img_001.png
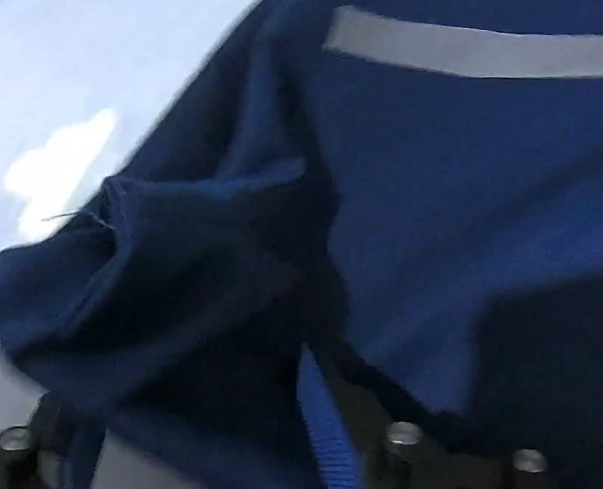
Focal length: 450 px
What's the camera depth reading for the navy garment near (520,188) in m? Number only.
0.119

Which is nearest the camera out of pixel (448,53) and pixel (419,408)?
pixel (419,408)

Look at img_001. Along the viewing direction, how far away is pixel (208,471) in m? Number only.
0.116

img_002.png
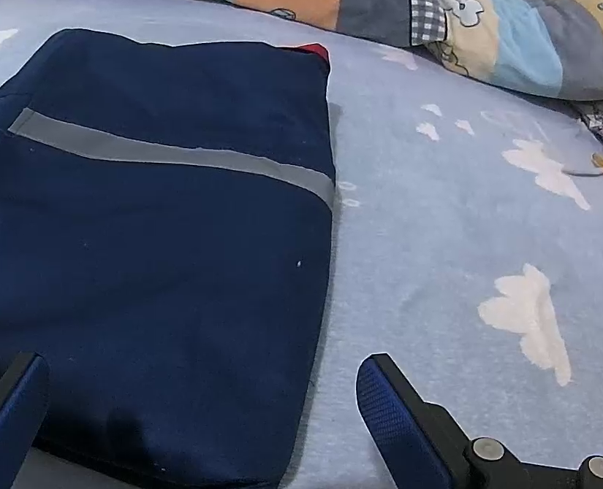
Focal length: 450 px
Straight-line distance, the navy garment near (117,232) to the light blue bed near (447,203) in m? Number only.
0.287

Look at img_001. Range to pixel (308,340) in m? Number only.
0.126

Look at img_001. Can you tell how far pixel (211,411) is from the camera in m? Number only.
0.120

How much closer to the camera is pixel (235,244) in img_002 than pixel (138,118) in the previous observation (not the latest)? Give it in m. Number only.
0.053

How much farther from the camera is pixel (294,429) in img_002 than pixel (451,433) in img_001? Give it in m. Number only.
0.082

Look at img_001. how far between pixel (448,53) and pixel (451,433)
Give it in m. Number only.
0.119

